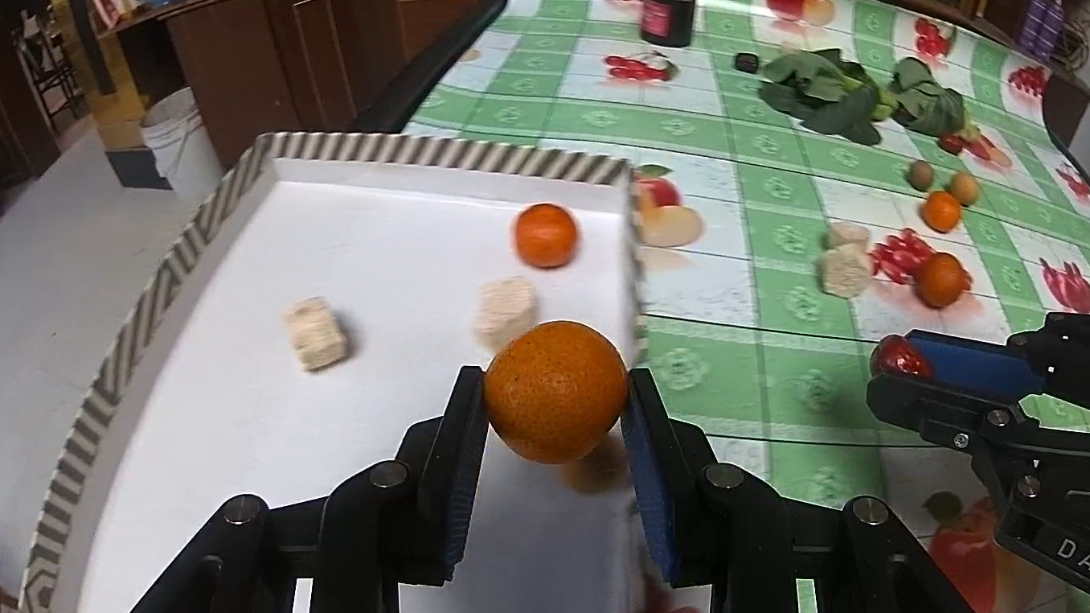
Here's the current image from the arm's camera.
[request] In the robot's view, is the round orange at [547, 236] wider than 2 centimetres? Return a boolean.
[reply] True
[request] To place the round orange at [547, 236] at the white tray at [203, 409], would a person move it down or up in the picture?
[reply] down
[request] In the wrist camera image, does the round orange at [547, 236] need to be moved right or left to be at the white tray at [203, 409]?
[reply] left
